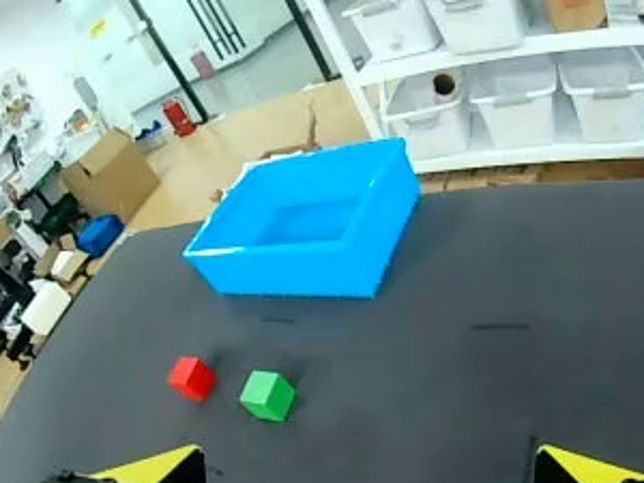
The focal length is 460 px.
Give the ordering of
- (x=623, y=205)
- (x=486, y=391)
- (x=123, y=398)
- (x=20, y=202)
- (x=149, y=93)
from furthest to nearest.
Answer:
(x=149, y=93), (x=20, y=202), (x=123, y=398), (x=623, y=205), (x=486, y=391)

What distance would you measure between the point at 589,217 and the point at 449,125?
125.3 centimetres

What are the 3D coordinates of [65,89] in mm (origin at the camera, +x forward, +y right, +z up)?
(4402, -2968, 1797)

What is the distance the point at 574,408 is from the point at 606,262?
0.134 meters

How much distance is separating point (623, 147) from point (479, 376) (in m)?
1.333

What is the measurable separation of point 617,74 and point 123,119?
4749 millimetres

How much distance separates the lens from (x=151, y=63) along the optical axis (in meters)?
4.105

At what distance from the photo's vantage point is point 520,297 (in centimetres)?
33.1

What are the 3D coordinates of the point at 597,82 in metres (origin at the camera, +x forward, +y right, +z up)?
(1.243, 0.883, 0.562)

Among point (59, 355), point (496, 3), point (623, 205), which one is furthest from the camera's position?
point (496, 3)

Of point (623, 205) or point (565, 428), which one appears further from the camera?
point (623, 205)

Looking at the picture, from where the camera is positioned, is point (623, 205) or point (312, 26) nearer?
point (623, 205)

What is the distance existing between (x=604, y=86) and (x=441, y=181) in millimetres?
737

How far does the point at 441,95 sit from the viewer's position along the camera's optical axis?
143.4 centimetres

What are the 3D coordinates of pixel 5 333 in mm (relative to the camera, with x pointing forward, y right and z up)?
(2730, -2389, -582)

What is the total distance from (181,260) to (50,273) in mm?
3029

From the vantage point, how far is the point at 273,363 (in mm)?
408

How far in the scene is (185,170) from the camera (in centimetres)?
330.9

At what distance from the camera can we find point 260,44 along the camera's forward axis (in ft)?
11.782

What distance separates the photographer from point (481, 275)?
1.210 ft

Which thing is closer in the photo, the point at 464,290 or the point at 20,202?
the point at 464,290

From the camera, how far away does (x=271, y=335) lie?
43.9cm

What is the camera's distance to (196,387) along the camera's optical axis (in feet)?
1.357
